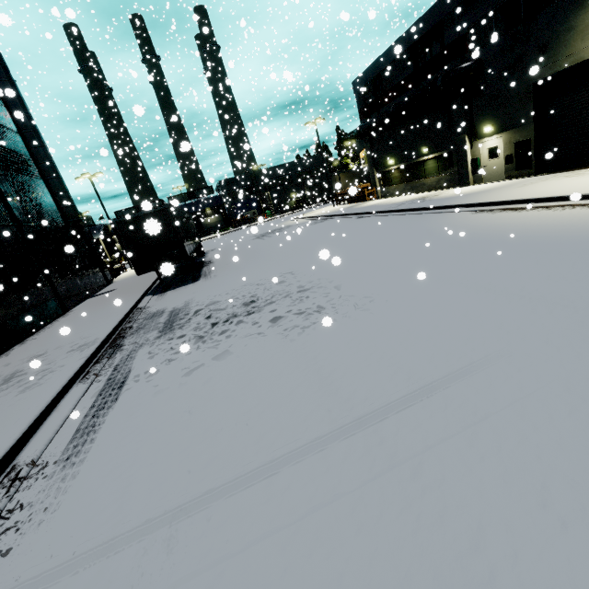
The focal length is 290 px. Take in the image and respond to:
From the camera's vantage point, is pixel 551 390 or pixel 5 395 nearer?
pixel 551 390

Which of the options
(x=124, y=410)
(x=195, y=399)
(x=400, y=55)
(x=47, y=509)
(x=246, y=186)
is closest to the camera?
(x=47, y=509)

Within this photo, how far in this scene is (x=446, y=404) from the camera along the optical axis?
3.33 m

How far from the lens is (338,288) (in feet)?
26.8

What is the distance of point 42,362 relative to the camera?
8.46 metres

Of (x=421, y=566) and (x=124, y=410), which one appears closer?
(x=421, y=566)

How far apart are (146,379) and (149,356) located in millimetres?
1302

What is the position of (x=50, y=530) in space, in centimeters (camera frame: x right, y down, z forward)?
(-267, 258, 321)

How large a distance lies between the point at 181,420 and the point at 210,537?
2.03 metres

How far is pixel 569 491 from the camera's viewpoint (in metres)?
2.23

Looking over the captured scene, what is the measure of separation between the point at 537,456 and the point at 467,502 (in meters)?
0.78

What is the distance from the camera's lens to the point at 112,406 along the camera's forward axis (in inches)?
215

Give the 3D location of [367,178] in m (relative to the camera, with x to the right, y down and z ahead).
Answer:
(10.59, -16.85, 42.62)

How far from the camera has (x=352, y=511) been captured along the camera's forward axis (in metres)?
2.54

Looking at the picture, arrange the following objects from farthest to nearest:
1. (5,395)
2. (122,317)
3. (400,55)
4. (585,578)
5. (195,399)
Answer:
(400,55) → (122,317) → (5,395) → (195,399) → (585,578)

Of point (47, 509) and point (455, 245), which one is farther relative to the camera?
point (455, 245)

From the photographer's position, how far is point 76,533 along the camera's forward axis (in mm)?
3105

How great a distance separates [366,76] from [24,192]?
1059 inches

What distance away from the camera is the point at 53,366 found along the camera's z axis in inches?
306

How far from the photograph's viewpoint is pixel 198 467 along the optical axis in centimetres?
349

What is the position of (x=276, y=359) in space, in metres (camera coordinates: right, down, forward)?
(-0.33, 1.19, 5.38)

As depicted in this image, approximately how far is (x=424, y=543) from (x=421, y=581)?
23cm

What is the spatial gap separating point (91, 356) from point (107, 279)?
1868 centimetres
